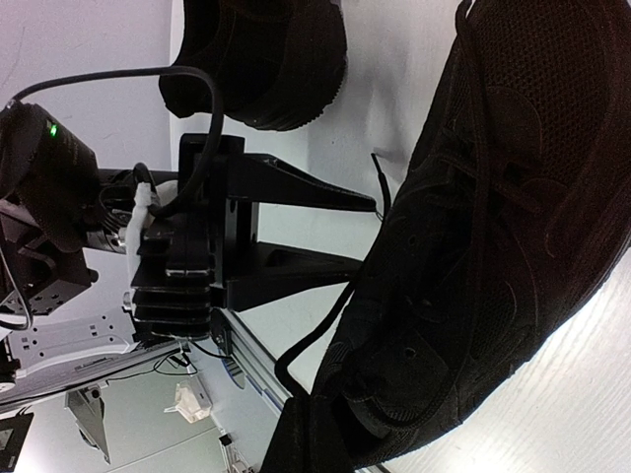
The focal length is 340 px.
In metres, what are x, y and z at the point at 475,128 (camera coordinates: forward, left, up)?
(0.093, -0.052, 0.034)

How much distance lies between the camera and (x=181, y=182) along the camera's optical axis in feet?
0.560

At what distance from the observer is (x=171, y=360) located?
79.8 centimetres

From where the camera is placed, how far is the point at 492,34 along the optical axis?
84mm

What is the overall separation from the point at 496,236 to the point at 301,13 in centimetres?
17.7

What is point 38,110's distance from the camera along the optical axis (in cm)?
11.9

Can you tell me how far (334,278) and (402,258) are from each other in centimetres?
6.9

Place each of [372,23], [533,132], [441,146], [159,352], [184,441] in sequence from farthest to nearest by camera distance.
[184,441]
[159,352]
[372,23]
[441,146]
[533,132]

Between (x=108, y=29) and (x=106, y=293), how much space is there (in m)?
0.512

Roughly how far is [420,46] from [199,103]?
139 millimetres

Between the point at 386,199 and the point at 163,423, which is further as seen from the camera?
the point at 163,423

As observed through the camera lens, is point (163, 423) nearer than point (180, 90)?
No

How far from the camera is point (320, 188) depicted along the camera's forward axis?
0.169 m

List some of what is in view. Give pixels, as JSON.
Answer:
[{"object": "lace", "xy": [316, 333]}]

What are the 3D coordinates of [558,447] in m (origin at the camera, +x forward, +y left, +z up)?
(0.145, -0.158, -0.133)

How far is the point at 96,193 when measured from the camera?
0.553 feet

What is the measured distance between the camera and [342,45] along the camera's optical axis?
0.206 m

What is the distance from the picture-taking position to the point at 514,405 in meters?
0.170
